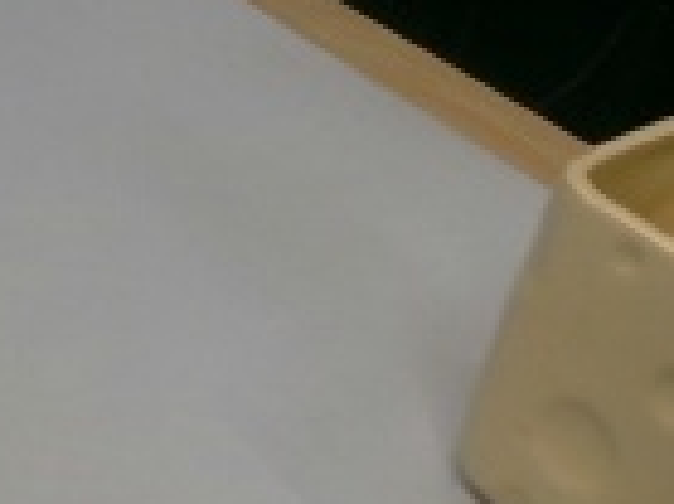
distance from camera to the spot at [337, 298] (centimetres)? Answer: Approximately 41cm
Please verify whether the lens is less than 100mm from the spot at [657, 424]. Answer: No
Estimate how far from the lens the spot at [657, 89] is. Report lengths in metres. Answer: Approximately 1.89m
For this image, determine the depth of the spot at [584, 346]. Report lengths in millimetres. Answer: Approximately 282mm
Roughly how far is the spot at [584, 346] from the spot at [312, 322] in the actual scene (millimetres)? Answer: Approximately 131mm
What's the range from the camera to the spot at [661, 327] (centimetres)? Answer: Approximately 26cm
